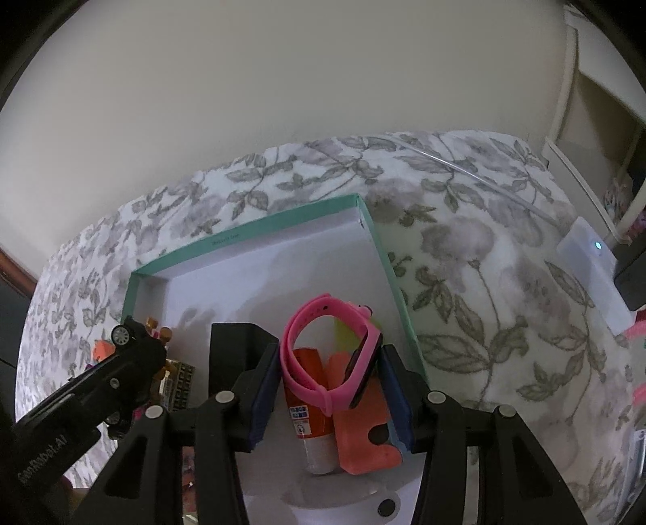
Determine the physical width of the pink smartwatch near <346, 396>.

About 4.5 cm across.

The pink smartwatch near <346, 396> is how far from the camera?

That's 9.7 cm.

